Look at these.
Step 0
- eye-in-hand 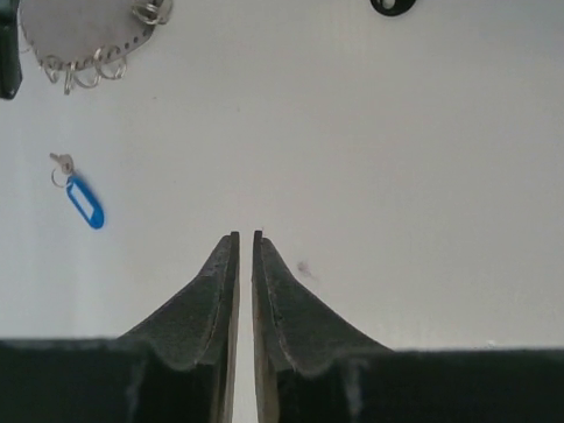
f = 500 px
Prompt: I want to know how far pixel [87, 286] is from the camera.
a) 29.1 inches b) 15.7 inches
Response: b) 15.7 inches

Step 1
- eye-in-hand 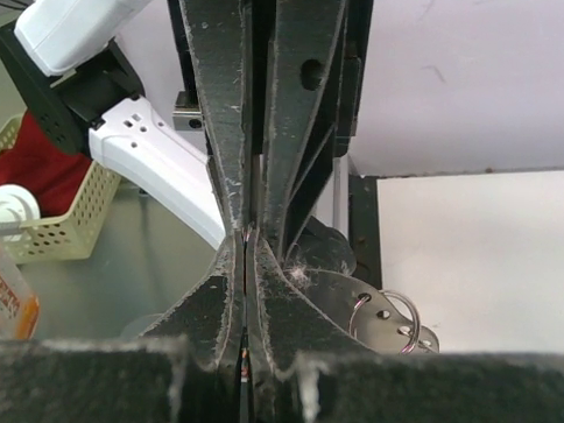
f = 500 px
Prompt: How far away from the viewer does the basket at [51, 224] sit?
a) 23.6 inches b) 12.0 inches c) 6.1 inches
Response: a) 23.6 inches

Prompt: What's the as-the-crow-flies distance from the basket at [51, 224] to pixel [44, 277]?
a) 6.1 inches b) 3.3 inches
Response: b) 3.3 inches

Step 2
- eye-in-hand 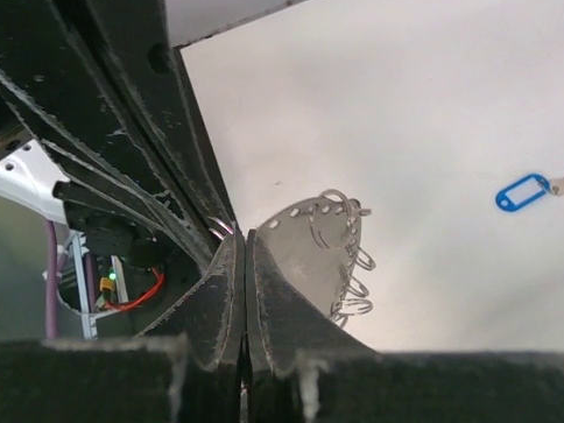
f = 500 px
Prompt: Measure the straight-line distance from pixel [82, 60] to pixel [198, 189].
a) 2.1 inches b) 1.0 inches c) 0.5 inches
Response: a) 2.1 inches

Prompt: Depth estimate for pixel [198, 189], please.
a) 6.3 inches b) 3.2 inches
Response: a) 6.3 inches

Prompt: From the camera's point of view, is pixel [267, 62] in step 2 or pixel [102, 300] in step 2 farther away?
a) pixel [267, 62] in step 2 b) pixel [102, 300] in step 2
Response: a) pixel [267, 62] in step 2

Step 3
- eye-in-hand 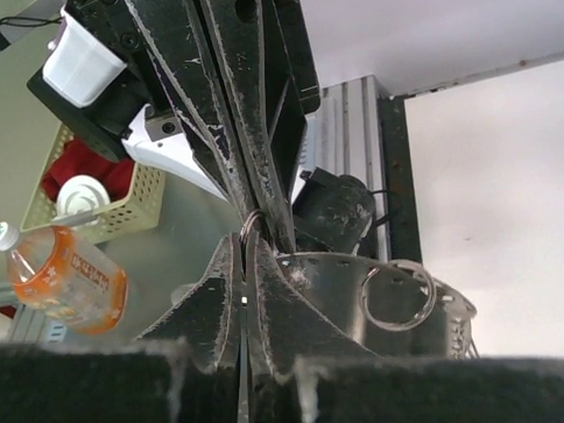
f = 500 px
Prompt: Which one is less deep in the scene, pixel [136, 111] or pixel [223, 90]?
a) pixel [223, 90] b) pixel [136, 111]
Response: a) pixel [223, 90]

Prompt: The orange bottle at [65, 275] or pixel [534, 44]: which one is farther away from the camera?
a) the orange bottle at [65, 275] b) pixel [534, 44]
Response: b) pixel [534, 44]

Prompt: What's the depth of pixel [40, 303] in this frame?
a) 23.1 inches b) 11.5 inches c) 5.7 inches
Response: a) 23.1 inches

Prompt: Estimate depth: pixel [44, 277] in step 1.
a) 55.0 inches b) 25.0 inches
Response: b) 25.0 inches

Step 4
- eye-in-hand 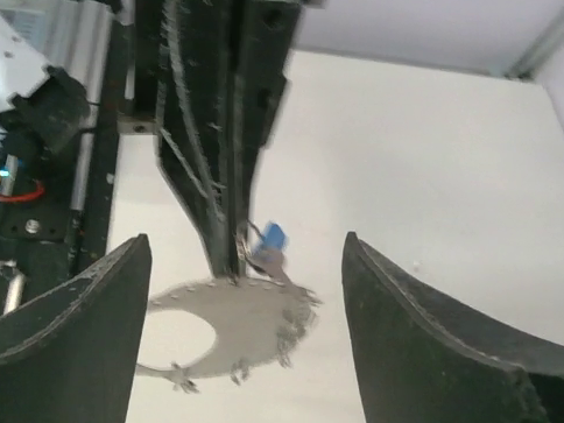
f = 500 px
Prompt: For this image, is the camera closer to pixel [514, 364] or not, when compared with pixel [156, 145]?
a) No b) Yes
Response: b) Yes

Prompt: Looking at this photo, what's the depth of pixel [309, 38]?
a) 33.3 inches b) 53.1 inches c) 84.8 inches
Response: a) 33.3 inches

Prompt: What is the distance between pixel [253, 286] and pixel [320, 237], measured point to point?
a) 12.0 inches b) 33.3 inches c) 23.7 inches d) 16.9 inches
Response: d) 16.9 inches

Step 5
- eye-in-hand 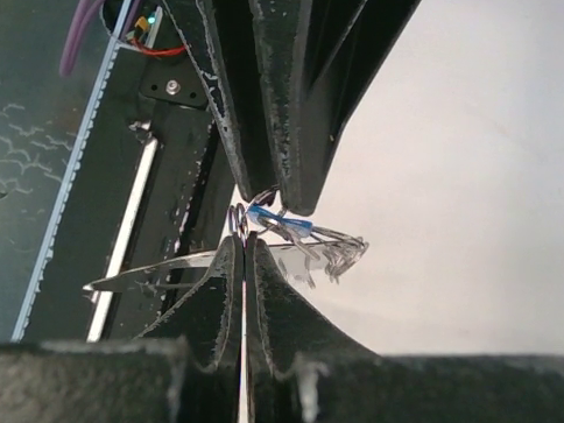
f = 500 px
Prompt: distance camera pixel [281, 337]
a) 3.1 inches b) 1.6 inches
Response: a) 3.1 inches

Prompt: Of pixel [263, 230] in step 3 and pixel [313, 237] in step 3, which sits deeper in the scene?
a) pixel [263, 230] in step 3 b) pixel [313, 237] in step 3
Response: b) pixel [313, 237] in step 3

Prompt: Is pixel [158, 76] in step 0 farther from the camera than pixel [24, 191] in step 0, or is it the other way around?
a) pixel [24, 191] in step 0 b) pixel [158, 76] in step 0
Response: a) pixel [24, 191] in step 0

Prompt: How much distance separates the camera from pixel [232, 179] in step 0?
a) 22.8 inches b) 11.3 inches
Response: b) 11.3 inches

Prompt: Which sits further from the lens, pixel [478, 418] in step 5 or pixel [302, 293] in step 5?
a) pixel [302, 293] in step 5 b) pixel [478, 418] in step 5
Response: a) pixel [302, 293] in step 5

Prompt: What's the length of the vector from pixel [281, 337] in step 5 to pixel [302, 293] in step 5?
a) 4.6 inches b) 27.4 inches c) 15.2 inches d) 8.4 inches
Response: c) 15.2 inches

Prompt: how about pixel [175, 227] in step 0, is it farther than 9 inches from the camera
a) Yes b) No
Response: a) Yes

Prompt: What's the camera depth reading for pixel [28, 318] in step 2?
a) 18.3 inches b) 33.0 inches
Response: a) 18.3 inches

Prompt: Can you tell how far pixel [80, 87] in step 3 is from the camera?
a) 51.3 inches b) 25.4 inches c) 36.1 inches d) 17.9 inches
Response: d) 17.9 inches

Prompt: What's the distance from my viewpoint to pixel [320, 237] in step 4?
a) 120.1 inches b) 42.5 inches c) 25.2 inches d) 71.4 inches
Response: c) 25.2 inches

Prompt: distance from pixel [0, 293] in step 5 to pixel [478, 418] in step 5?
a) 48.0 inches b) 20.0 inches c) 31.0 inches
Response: b) 20.0 inches

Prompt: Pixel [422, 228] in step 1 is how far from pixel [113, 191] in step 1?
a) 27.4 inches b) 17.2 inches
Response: b) 17.2 inches

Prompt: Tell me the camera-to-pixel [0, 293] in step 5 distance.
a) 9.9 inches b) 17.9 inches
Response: b) 17.9 inches

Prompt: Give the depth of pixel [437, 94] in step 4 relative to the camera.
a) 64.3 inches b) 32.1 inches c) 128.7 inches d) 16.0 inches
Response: b) 32.1 inches

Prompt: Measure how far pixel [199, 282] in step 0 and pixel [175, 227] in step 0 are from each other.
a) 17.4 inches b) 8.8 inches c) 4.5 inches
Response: b) 8.8 inches

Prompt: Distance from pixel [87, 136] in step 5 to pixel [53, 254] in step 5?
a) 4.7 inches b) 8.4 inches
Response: a) 4.7 inches

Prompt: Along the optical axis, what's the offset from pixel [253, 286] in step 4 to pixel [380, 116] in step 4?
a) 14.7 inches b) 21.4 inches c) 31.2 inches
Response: b) 21.4 inches

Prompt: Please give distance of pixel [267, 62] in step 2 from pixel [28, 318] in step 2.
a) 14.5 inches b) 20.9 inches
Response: a) 14.5 inches

